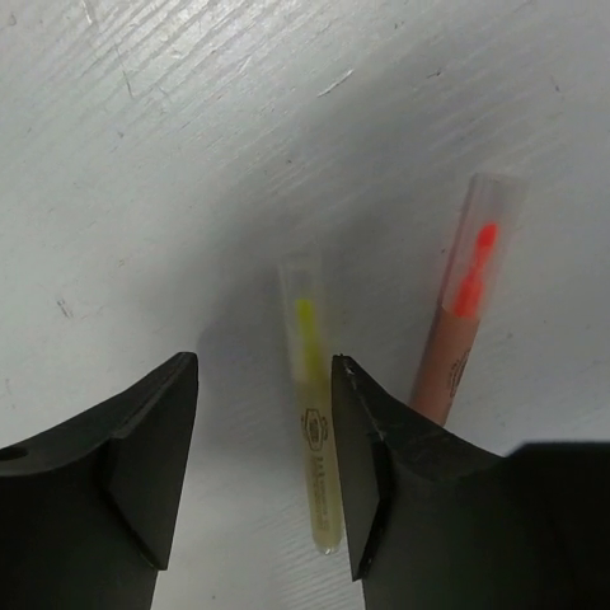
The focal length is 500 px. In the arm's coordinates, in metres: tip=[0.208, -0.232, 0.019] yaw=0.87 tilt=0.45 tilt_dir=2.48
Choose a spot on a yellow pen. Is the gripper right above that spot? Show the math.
Yellow pen: pixel (299, 272)
Where the gripper would land: (263, 349)
Gap right in the image ≈ 0.010 m
Gap up in the image ≈ 0.027 m
Image right, in the arm's axes = (cos(yaw), sin(yaw)) = (cos(0.87), sin(0.87)) = (0.645, 0.764)
Image up, in the arm's axes = (-sin(yaw), cos(yaw)) = (-0.764, 0.645)
Move = gap right × image right + gap up × image up = 0.010 × (0.645, 0.764) + 0.027 × (-0.764, 0.645) = (-0.014, 0.025) m
New position = tip + move = (0.208, -0.232) + (-0.014, 0.025) = (0.194, -0.207) m
Distance to move = √((-0.014)² + 0.025²) = 0.029 m
Lined up (within 0.02 m)? 0.029 ≥ 0.02, so no
